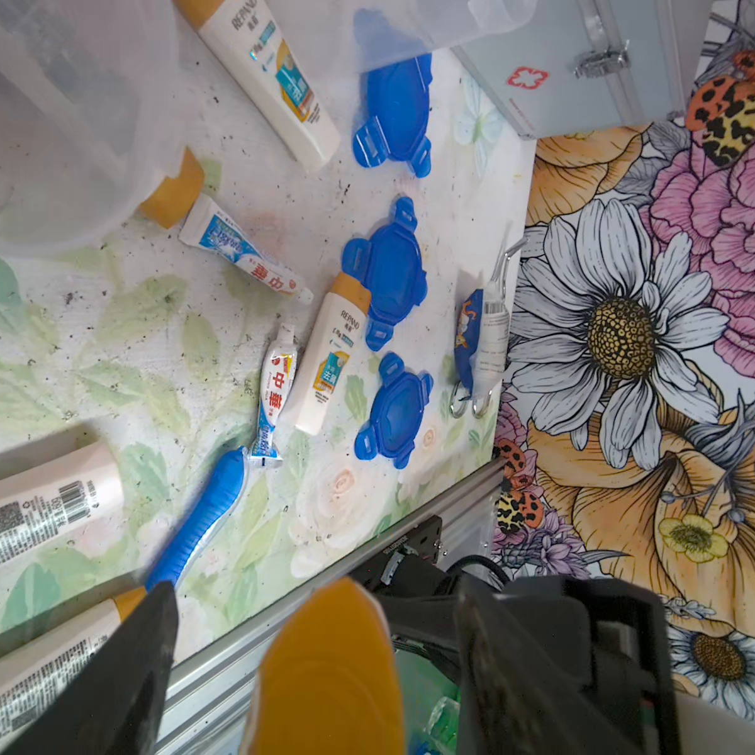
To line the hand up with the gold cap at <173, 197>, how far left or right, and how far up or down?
left by 7.5 centimetres; up by 6.2 centimetres

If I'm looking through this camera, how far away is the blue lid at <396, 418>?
42.7 centimetres

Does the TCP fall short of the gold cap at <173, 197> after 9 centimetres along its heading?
yes

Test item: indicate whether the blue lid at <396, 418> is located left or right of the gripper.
right

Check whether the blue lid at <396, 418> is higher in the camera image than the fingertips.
yes

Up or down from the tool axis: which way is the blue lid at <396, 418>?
down

